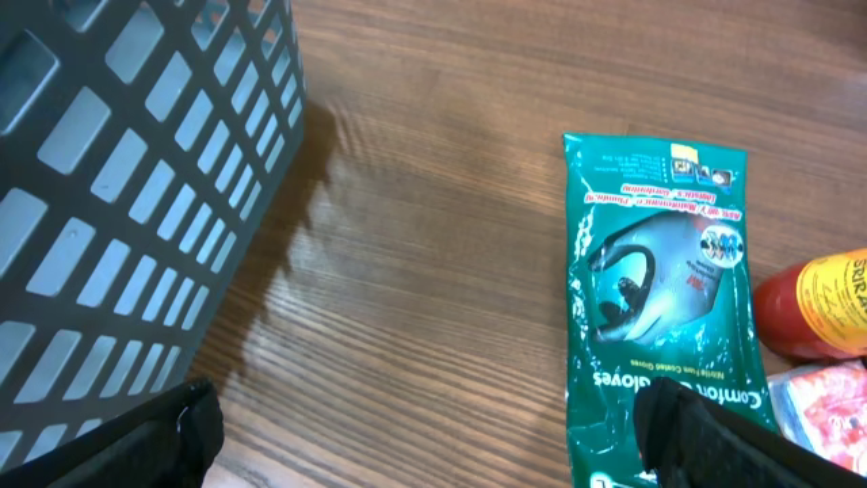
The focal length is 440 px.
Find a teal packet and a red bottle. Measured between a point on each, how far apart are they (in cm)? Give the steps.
Teal packet: at (657, 273), depth: about 30.2 cm
Red bottle: at (810, 300), depth: about 26.1 cm
Offset in the image plane: about 7.4 cm
Depth offset = 30.2 - 26.1 = 4.1 cm
Distance = sqrt(offset in the image plane^2 + depth offset^2) = sqrt(7.4^2 + 4.1^2) = 8.5 cm
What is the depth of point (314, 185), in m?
0.339
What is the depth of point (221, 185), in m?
0.232
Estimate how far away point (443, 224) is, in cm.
33.0
